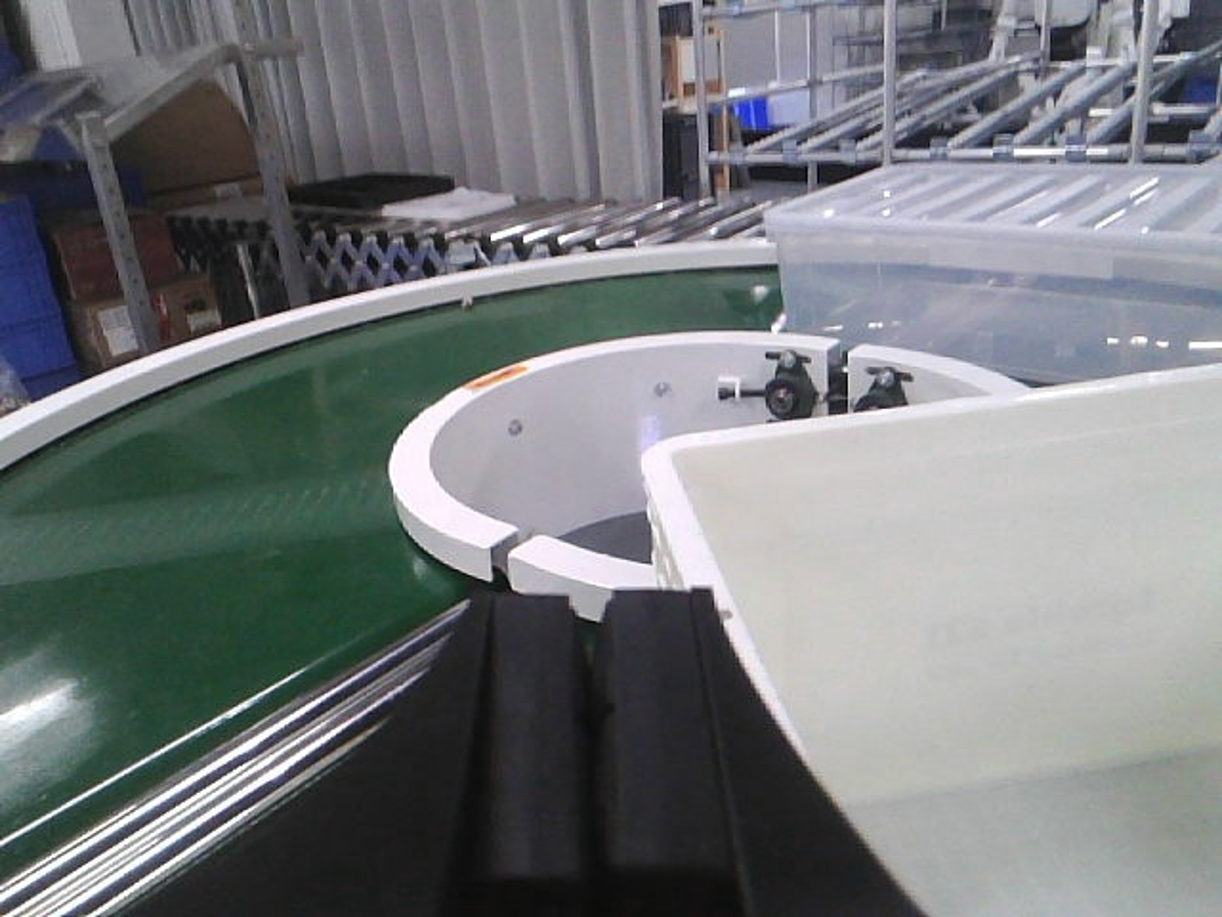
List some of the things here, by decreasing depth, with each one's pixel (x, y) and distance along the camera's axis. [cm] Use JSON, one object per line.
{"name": "metal roller conveyor", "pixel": [524, 211], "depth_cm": 269.1}
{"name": "metal roller conveyor", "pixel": [699, 220], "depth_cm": 231.6}
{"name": "clear plastic box", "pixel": [1026, 272], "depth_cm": 100.2}
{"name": "white plastic bin", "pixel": [990, 629], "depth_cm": 47.3}

